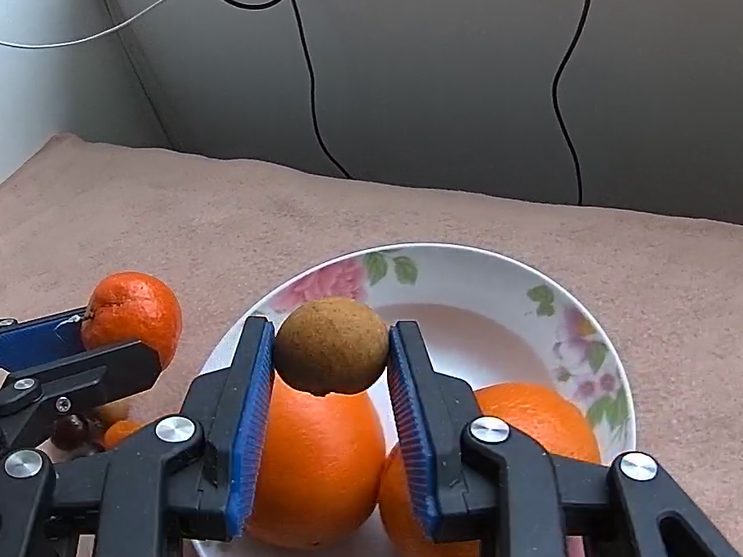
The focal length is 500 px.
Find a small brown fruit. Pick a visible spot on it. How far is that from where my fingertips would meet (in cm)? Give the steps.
Where the fingertips would meet: at (328, 345), depth: about 12.9 cm
Small brown fruit: at (332, 347), depth: about 10.9 cm
Forward = object depth - fingertip depth = 10.9 - 12.9 = -2.0 cm
Right of the fingertips: about 0.1 cm
Down from the fingertips: about -0.5 cm
Distance = sqrt(forward^2 + right^2 + down^2) = sqrt((-2.0)^2 + 0.1^2 + (-0.5)^2) = 2.1 cm
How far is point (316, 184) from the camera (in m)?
0.34
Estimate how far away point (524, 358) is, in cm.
19.4
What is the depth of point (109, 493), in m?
0.06
